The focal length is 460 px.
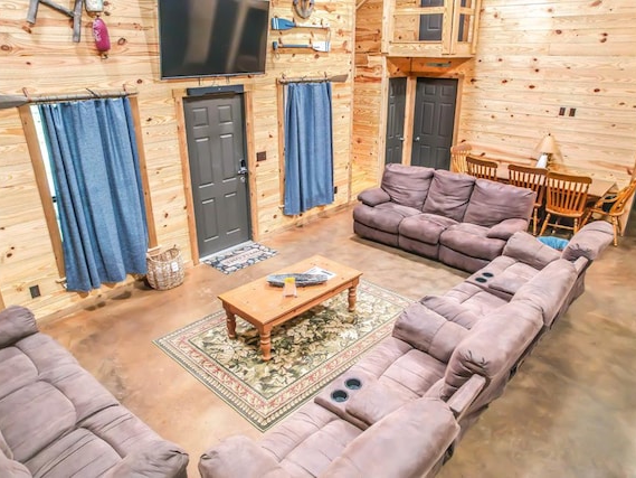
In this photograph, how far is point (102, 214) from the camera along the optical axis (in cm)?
412

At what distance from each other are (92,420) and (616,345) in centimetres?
388

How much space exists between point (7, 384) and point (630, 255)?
20.1 feet

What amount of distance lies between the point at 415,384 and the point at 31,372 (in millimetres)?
2272

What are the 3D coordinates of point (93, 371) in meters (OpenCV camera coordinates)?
(-1.70, 1.00, 3.51)

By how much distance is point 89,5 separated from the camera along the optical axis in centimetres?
370

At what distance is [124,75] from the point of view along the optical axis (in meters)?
4.09

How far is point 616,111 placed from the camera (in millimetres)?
5676

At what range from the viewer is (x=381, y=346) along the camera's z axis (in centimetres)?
307

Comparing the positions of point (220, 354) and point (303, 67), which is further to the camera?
point (303, 67)

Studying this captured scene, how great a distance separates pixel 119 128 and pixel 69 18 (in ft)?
2.93

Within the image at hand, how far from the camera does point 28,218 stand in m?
3.81

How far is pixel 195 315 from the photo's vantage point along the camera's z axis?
13.9 ft

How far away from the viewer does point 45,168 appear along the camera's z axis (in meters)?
3.78

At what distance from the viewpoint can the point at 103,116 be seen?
395 cm

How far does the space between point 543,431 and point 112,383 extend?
299 cm

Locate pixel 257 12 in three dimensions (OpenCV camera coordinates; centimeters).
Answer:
(-62, -233, 473)

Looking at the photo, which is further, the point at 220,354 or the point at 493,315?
the point at 220,354

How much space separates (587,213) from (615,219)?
316 millimetres

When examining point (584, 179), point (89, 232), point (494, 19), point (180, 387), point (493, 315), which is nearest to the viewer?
point (493, 315)

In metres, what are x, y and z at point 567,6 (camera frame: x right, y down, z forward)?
(3.15, -2.94, 5.71)

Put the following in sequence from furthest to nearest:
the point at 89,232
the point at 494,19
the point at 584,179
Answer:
1. the point at 494,19
2. the point at 584,179
3. the point at 89,232

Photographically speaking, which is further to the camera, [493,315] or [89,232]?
[89,232]
